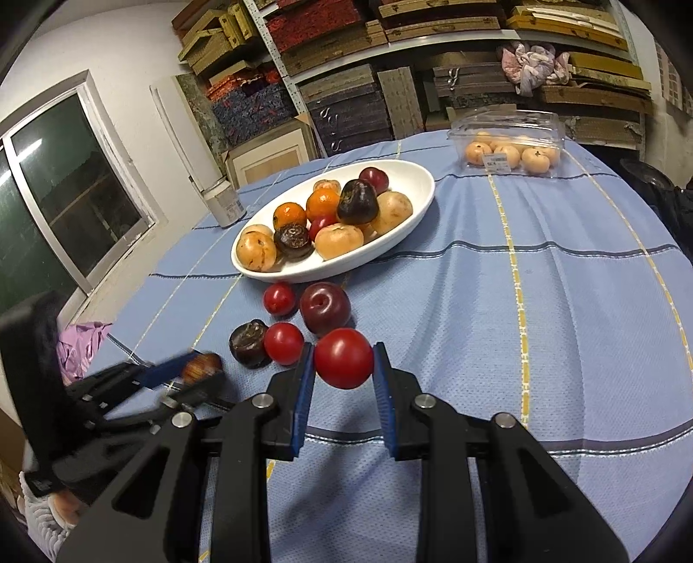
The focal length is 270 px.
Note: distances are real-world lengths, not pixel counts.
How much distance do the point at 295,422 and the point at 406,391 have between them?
37 millimetres

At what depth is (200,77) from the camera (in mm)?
1173

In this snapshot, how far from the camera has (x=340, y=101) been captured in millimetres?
1124

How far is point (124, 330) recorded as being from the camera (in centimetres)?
35.7

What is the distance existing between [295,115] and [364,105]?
1.354 feet

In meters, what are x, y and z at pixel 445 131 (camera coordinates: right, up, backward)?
(0.221, 0.331, -0.472)

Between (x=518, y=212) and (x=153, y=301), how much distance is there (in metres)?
0.562

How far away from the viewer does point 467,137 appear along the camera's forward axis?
13.01 inches

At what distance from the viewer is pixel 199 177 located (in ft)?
4.501

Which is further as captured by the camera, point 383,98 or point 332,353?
point 383,98

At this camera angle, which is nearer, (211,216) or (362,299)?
(362,299)

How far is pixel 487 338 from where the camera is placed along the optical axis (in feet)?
0.514

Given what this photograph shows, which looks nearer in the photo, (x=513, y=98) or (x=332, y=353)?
(x=332, y=353)

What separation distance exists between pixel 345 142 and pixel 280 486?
1.459m

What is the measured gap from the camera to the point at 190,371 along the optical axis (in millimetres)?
173

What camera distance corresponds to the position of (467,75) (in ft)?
2.687

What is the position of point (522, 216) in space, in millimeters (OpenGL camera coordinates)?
(188, 71, -224)

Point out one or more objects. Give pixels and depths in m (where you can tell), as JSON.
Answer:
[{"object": "small white tub", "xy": [223, 206], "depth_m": 0.477}, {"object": "dark red plum", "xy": [325, 309], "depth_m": 0.186}, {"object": "small red tomato", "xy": [284, 343], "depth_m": 0.187}, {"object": "dark wrinkled fruit", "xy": [249, 344], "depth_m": 0.201}, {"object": "white oval bowl", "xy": [416, 204]}]
